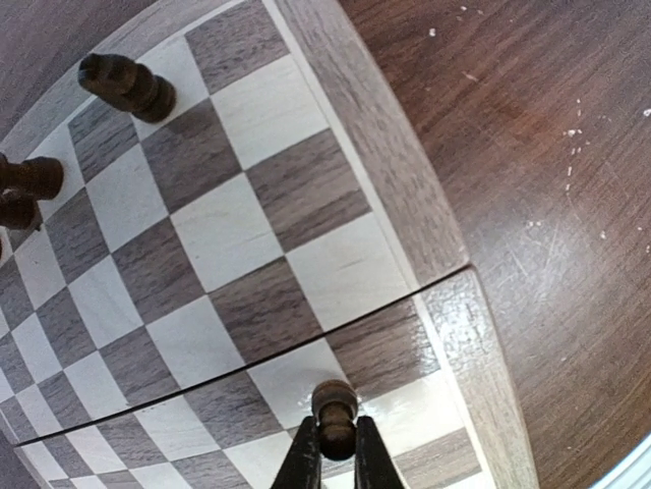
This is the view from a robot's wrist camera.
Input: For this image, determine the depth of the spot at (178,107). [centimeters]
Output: 10.3 cm
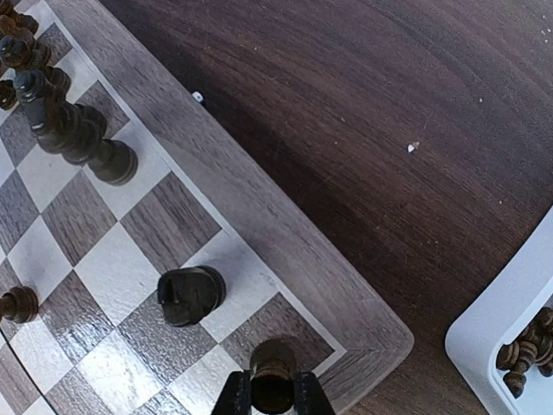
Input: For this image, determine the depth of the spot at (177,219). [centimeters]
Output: 12.4 cm
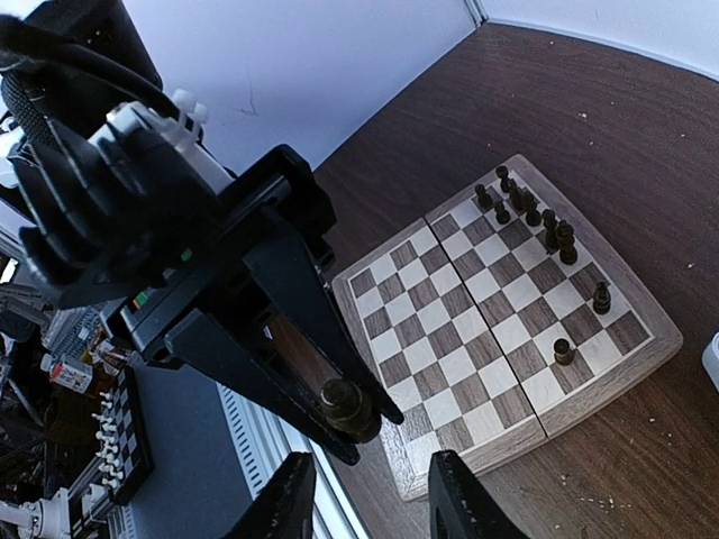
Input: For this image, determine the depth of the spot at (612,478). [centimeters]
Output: 23.5 cm
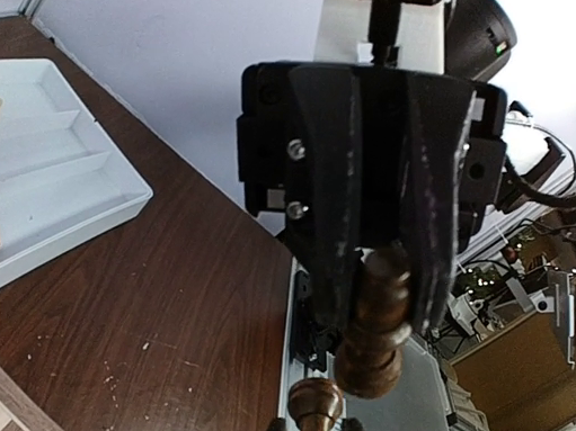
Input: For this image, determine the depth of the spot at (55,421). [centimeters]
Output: 23.3 cm
